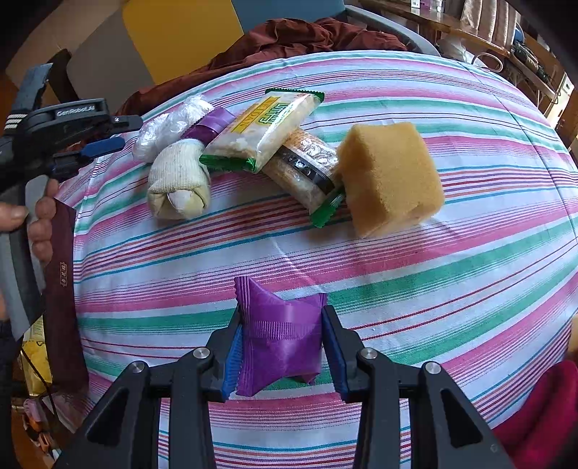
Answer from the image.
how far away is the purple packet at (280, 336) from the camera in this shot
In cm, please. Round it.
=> 9
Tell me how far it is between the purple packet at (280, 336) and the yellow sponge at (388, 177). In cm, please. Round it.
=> 10
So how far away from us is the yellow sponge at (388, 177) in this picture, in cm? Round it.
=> 10
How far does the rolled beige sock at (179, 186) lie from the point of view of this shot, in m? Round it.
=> 0.14
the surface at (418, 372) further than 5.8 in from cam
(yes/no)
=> No.
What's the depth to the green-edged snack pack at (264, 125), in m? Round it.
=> 0.14
